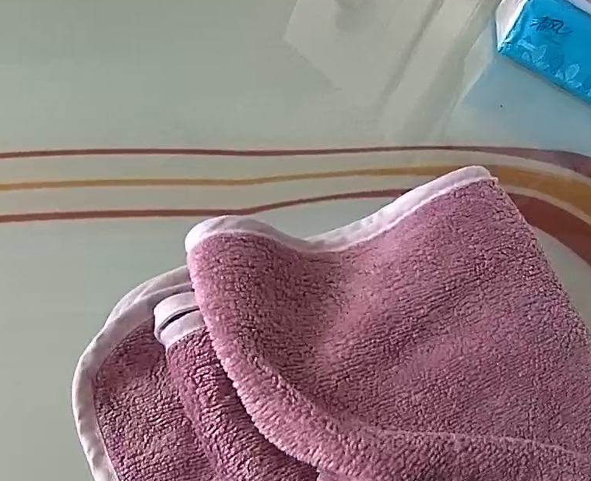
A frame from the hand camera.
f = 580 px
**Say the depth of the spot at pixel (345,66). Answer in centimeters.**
35.8 cm.

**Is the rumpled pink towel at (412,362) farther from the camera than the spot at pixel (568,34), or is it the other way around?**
The spot at pixel (568,34).

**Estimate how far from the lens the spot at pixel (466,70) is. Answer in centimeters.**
41.0 cm.

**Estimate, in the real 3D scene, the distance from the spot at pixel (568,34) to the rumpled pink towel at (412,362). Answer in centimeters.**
36.1 cm.

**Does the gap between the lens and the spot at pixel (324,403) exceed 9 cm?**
Yes.

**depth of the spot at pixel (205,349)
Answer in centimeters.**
15.9 cm.

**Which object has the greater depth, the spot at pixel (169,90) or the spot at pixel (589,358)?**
The spot at pixel (169,90).

